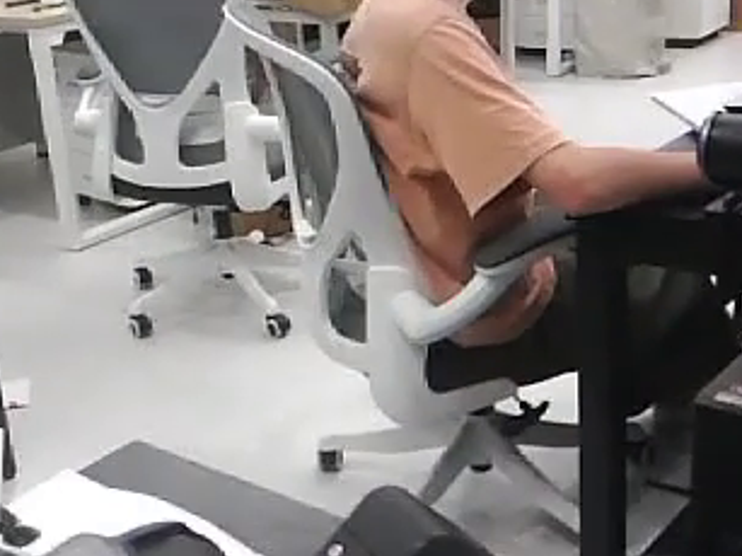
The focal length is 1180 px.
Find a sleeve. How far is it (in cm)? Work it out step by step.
Pixel: (484, 131)
Edges: (416, 49), (519, 177)
Apparent size = √((519 − 416)² + (177 − 49)²) = 164 px
True size ≈ 22.3 cm
Depth = focal length × true size ÷ apparent size = 1180 × 22.3 ÷ 164 = 160.5 cm
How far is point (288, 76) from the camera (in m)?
1.735
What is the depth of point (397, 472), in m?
2.384
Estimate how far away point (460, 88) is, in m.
1.549
